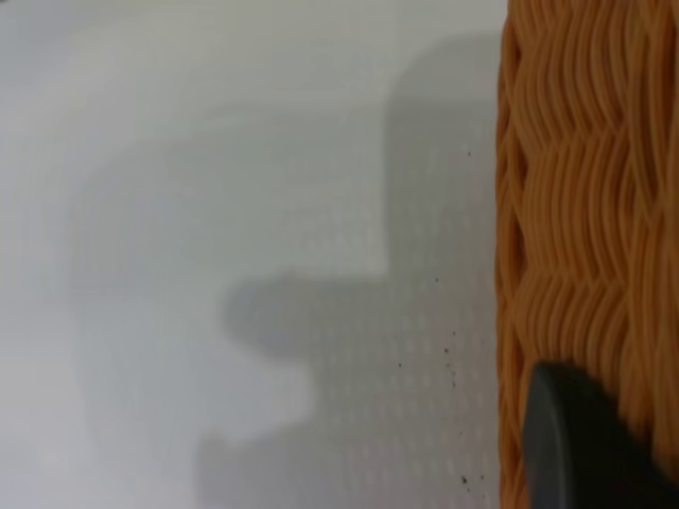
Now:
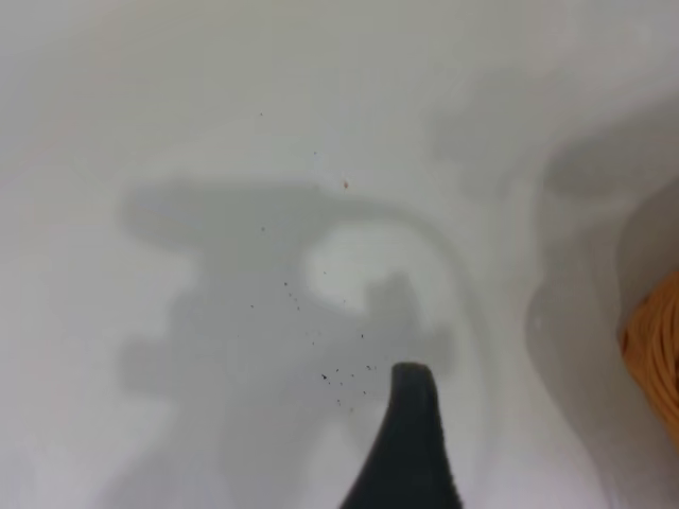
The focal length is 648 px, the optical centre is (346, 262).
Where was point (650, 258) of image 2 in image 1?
out of view
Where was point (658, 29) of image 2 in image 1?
out of view
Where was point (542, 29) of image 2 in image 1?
out of view
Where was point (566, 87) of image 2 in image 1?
out of view
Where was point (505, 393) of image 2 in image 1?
out of view
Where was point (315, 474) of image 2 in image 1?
out of view
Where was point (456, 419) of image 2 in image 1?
out of view
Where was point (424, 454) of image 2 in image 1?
on the gripper
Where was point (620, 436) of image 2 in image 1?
out of view
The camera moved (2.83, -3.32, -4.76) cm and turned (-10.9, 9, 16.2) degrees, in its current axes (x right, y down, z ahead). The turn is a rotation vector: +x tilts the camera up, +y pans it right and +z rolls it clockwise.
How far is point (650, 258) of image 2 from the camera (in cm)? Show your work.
Same point in image 1: out of view, so can't triangulate
Estimated depth ≈ 34.0 cm
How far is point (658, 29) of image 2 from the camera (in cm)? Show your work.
Same point in image 1: out of view, so can't triangulate
Estimated depth ≈ 34.5 cm
